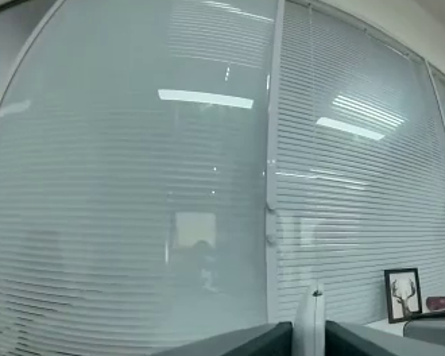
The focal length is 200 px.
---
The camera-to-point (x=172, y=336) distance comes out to 496 millimeters.
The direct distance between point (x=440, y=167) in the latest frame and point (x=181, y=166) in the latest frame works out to 1235 millimeters.
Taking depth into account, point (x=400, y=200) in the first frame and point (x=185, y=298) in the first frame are 893 millimeters apart.
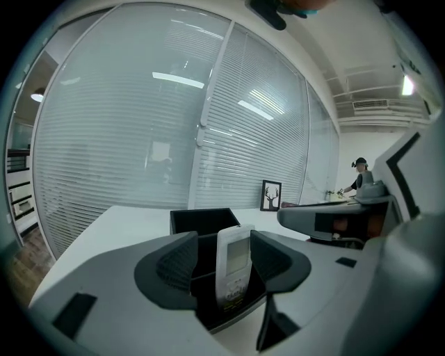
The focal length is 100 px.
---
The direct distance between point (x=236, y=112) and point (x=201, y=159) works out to 349 millimeters.
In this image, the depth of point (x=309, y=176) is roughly 1017 millimeters.
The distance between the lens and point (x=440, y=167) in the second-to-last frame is 683 millimeters.
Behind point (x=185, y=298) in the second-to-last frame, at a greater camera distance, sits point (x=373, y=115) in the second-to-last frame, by 212 millimeters.
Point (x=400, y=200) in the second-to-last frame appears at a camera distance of 625 millimeters.
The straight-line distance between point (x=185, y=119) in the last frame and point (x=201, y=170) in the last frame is 255 millimeters.
